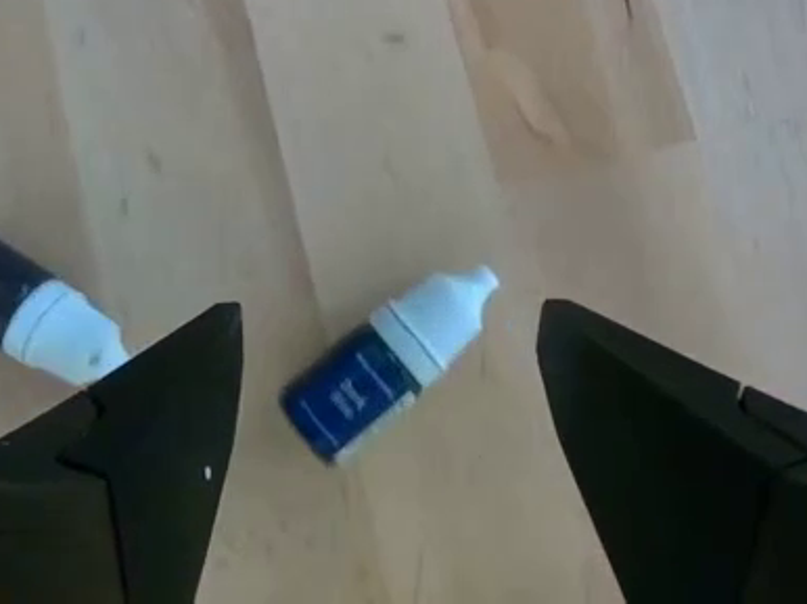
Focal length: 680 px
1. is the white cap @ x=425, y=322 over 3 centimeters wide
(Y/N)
N
